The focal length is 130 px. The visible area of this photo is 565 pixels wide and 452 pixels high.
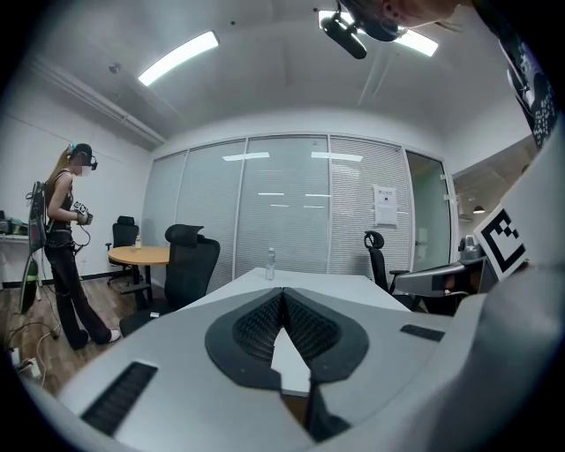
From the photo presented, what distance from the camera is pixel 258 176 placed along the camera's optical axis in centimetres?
158.6

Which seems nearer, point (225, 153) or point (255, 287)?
point (255, 287)

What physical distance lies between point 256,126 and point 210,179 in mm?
1023

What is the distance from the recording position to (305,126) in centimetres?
156.0

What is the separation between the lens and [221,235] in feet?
5.244

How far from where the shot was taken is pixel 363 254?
1.332 meters

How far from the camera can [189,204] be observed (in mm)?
1721

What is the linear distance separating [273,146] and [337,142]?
0.839m

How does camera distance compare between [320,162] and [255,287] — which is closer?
[255,287]

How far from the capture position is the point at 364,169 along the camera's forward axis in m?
1.397

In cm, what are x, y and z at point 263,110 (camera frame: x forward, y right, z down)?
(167.9, -26.5, -178.5)

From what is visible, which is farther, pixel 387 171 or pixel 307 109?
pixel 307 109

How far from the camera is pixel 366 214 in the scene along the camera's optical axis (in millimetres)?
1358

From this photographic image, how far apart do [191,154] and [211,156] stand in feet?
1.592

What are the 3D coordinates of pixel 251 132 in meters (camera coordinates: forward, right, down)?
(1.675, -0.426, -1.344)

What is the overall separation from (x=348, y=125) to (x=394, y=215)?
1342 millimetres

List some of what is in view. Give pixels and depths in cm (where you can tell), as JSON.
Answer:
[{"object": "person", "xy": [63, 238]}, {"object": "bottle", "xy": [270, 263], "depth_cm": 90.3}]

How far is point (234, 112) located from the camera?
1.759 meters
